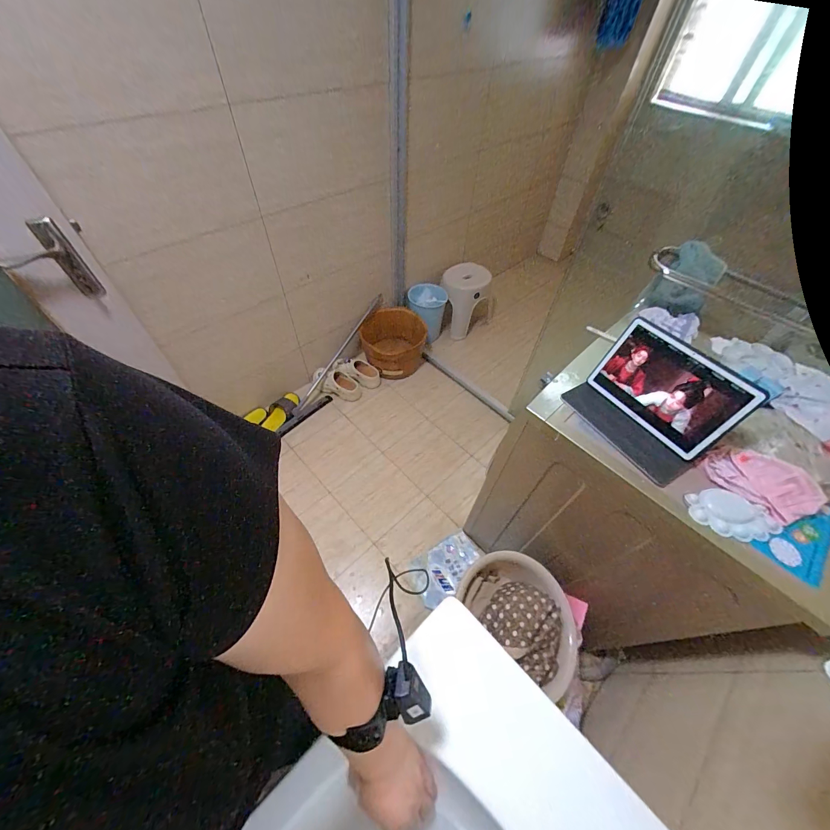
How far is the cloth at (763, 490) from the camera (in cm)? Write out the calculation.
Edge pixels: (715, 451), (816, 514)
Actual size: about 22.6 cm
Size in the image = sqrt((816 - 715)^2 + (514 - 451)^2) = 119 px
Focal length: about 350 px
Depth = focal length * actual size / size in the image = 350 * 22.6 / 119 = 66.5 cm
